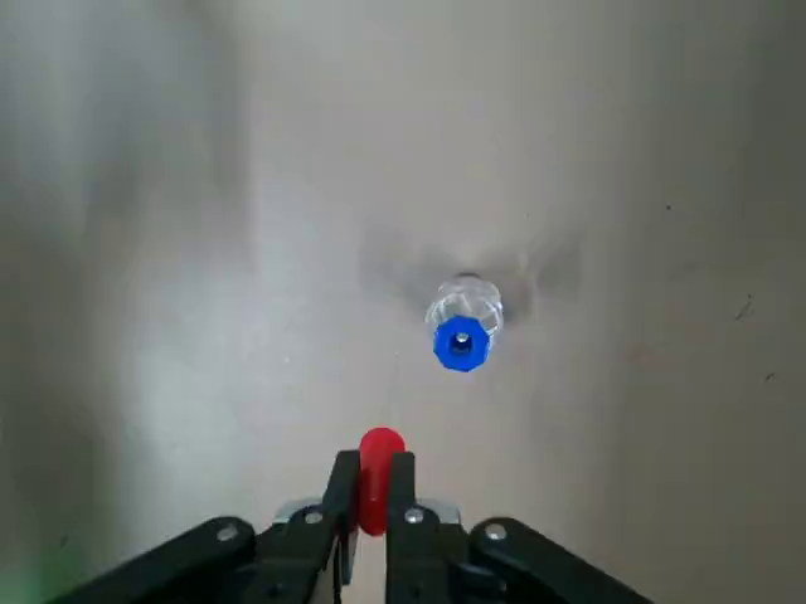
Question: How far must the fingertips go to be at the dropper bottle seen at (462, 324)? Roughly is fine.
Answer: 16 cm.

